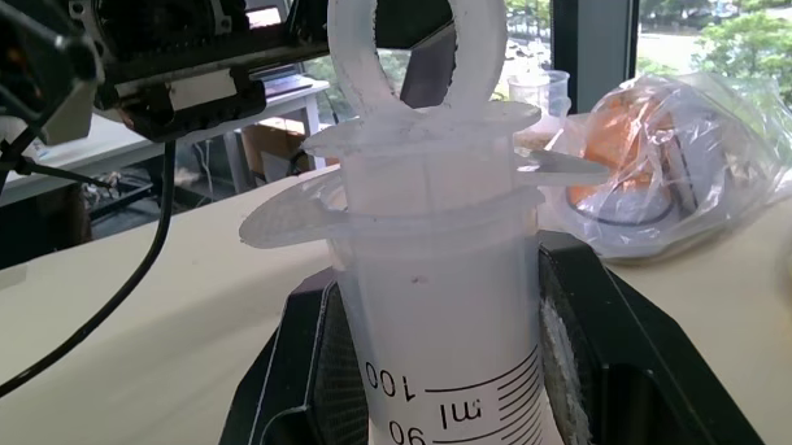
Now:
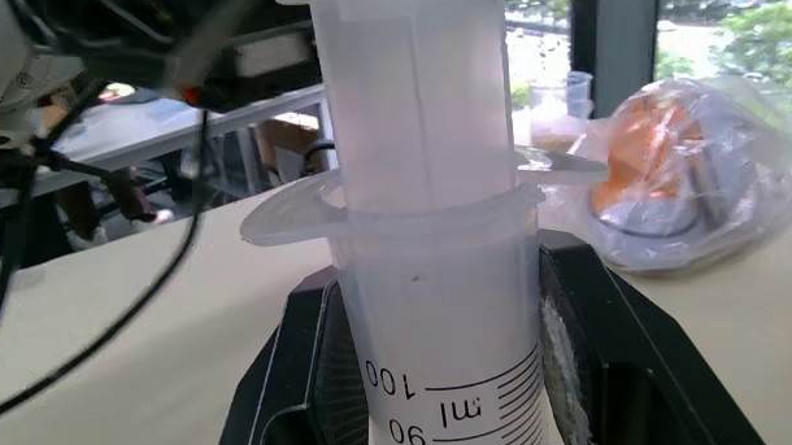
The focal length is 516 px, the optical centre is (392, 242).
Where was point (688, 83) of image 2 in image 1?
[662, 80]
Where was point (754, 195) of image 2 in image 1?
[723, 181]
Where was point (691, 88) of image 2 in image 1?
[664, 84]
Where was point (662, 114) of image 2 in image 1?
[638, 109]
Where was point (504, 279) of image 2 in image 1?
moved
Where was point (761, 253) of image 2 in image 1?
[733, 241]
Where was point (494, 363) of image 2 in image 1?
moved
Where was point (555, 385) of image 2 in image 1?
on the gripper
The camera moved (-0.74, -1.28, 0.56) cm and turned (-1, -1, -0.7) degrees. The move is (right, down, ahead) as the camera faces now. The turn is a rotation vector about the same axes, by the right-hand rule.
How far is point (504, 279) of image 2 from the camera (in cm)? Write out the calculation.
Same point in image 1: it moved, so can't triangulate
Depth by eye: about 7.6 cm
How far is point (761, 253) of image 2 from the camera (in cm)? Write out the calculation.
Same point in image 1: (733, 241)
Lens distortion: small
Without the rotation = (733, 241) rotated by (1, 1, 0.7) degrees = (746, 236)
Shift in y = 236 - 253 = -17 px
Pixels from centre = 236 - 242 = -6 px
Depth = (focal length * move down - pixels from centre * move ahead) / shift = (516 * (-1.28) - (-6) * 0.56) / (-17) = (-660.48 - (-3.36)) / (-17) = -657.12 / (-17) = 38.7 cm
